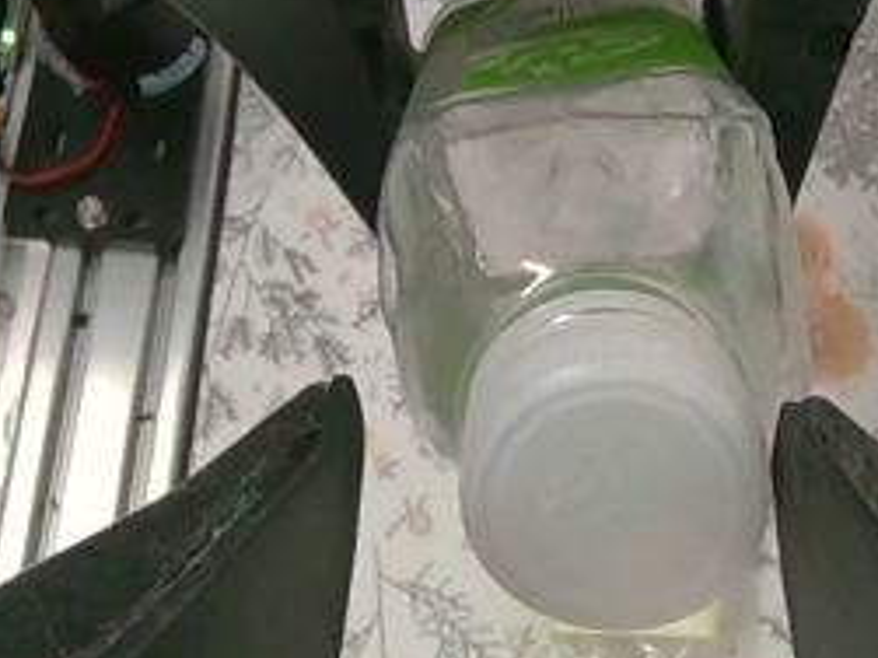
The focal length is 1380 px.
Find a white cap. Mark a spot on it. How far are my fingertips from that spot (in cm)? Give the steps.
Where the fingertips would meet: pixel (564, 424), depth ≈ 14.9 cm
White cap: pixel (610, 446), depth ≈ 13.8 cm
Ahead = object depth − fingertip depth = 13.8 − 14.9 = -1.1 cm
Right of the fingertips ≈ 0.5 cm
Down from the fingertips ≈ 0.1 cm
Total distance = √(ahead² + right² + down²) = √((-1.1)² + 0.5² + 0.1²) = 1.2 cm
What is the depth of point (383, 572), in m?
0.517
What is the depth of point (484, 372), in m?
0.148
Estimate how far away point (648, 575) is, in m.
0.143
